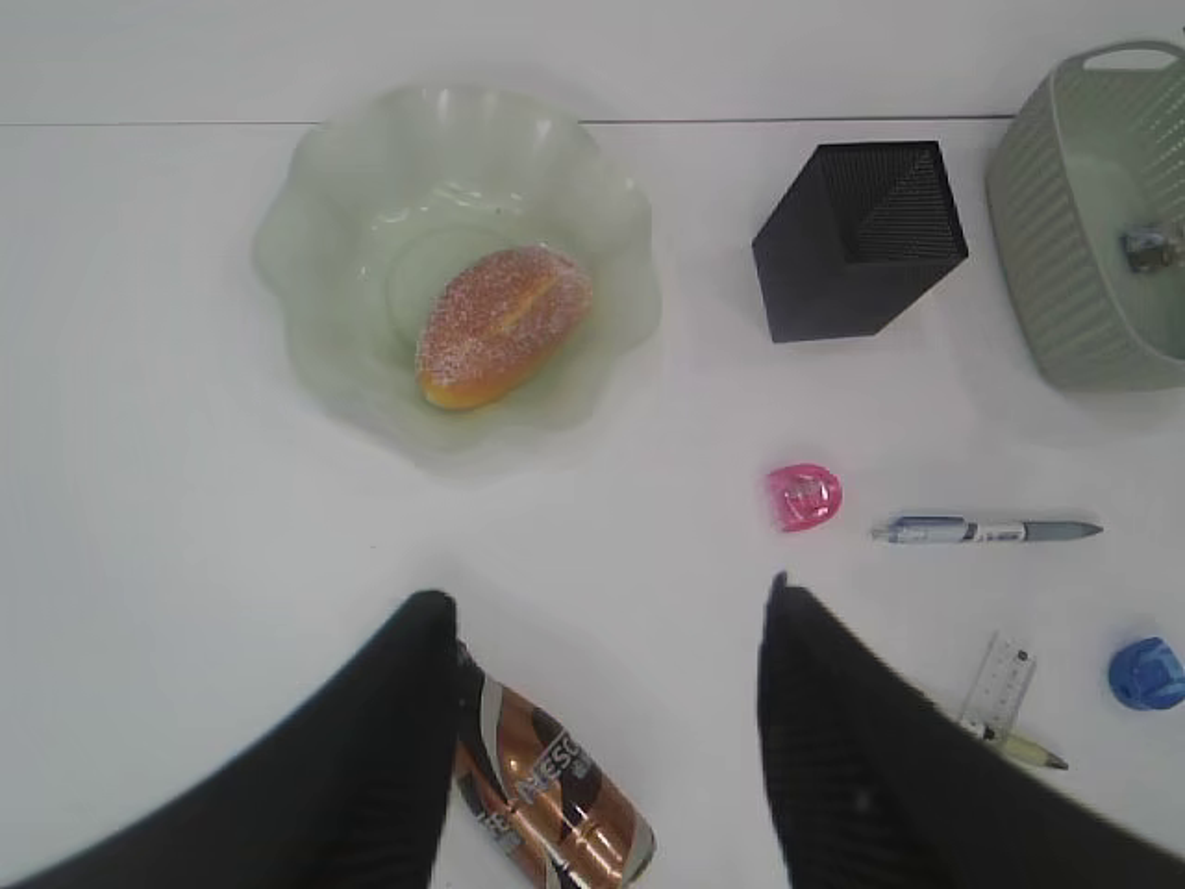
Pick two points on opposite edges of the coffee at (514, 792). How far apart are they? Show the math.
True size ≈ 5.5 cm
Edges: (480, 823), (573, 742)
Size in pixels = √((573 − 480)² + (823 − 742)²) = 123 px
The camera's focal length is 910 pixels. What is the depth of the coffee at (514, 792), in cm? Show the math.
Distance = focal length × true size / size in pixels = 910 × 5.5 / 123 = 40.7 cm
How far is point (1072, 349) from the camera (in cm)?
55.1
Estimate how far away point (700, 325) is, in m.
0.563
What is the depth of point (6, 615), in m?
0.452
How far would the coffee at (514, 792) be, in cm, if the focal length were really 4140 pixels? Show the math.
Distance = focal length × true size / size in pixels = 4140 × 5.5 / 123 = 185.1 cm
